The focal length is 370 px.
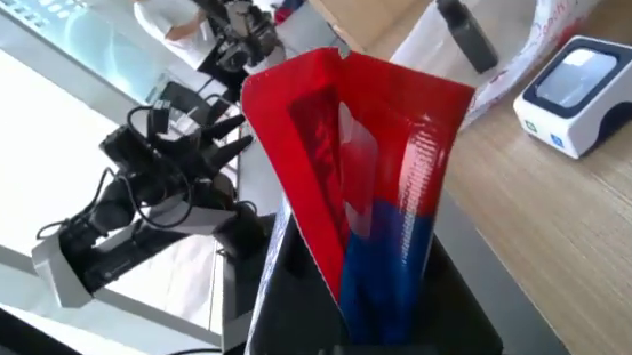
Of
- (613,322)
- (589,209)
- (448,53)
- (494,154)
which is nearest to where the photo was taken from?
(613,322)

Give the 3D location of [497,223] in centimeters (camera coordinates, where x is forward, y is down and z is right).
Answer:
(46.1, 5.7, 22.6)

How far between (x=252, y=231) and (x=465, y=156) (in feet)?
1.249

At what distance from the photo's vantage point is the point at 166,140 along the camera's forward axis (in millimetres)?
568

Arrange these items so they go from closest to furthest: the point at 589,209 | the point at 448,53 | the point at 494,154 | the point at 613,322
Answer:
the point at 613,322 → the point at 589,209 → the point at 494,154 → the point at 448,53

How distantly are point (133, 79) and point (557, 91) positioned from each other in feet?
15.326

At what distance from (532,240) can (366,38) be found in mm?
751

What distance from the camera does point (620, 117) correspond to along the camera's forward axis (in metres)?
0.406

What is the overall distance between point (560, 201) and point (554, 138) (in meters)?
0.074

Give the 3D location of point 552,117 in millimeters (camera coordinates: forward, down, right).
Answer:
(423, -69, 270)

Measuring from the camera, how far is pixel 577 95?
414 millimetres

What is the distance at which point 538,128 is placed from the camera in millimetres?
454

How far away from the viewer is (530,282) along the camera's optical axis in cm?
38.9

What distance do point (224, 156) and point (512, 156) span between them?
16.33 inches

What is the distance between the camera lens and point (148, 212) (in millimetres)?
592

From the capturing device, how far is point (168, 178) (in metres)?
0.572

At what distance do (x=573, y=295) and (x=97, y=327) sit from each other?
2298mm

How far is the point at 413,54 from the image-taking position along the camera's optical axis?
66.0cm

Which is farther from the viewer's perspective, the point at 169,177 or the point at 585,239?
the point at 169,177

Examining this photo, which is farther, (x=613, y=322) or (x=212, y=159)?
(x=212, y=159)

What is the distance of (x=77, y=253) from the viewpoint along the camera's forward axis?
609 millimetres

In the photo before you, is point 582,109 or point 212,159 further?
point 212,159

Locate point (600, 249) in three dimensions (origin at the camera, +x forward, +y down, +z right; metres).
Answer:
(0.363, 0.071, 0.281)
